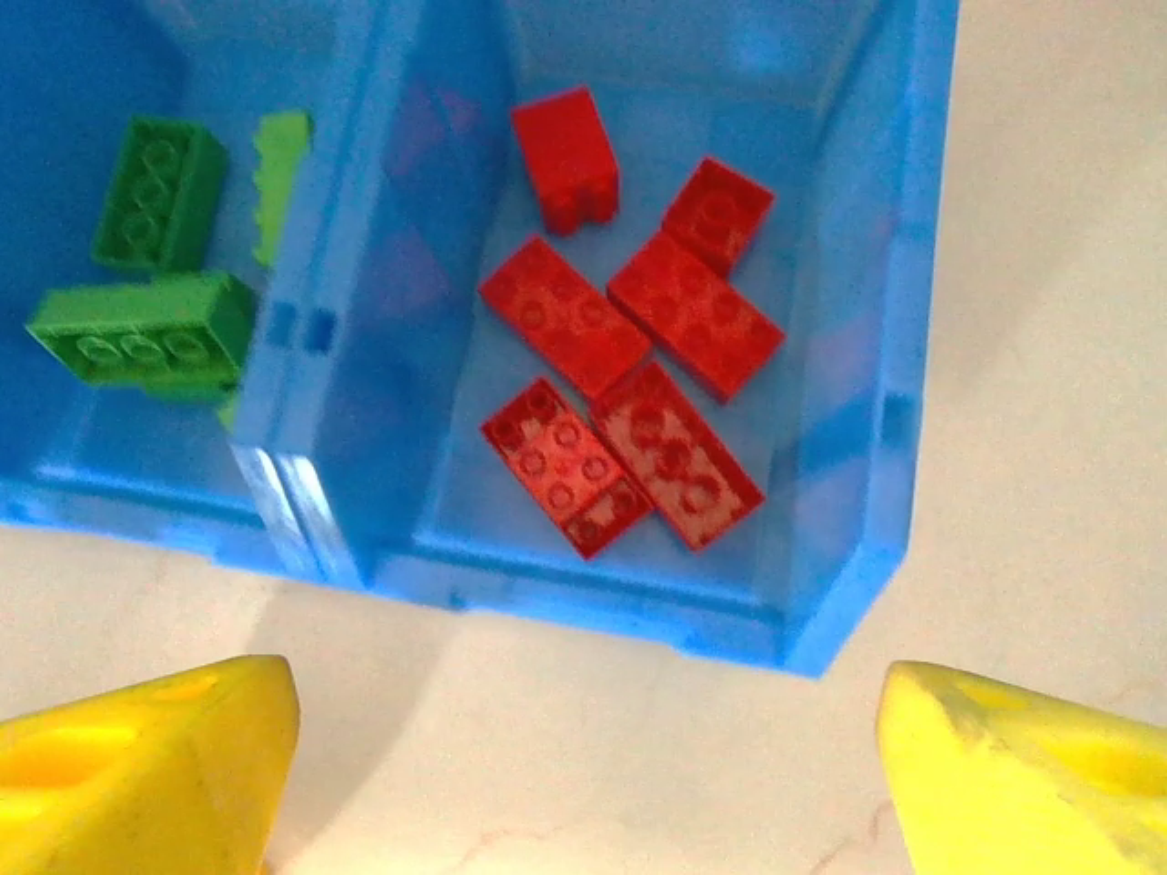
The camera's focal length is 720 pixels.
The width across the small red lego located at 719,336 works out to 3.2 cm.
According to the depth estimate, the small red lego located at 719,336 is 26.2 cm from the camera.
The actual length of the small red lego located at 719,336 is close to 6.2 cm.
